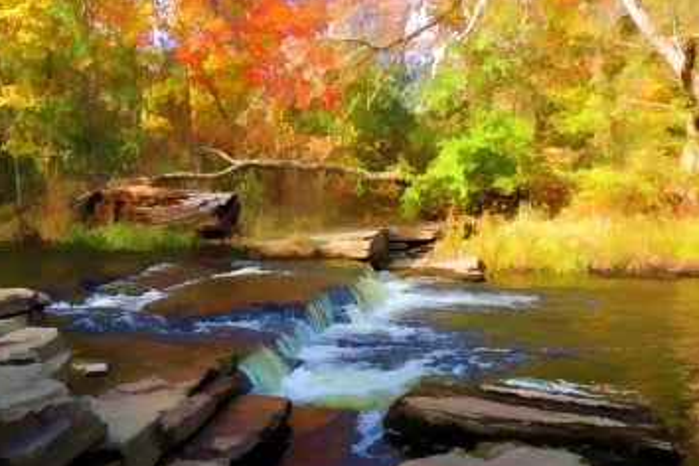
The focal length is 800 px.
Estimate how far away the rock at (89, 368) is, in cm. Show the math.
Opposite edges: (71, 369), (108, 369)
Real span ≈ 26.0 cm
Span in pixels = 108 - 71 = 37 px
Distance from the camera = focal length · real span / span in pixels = 800 · 26.0 / 37 = 562.2 cm
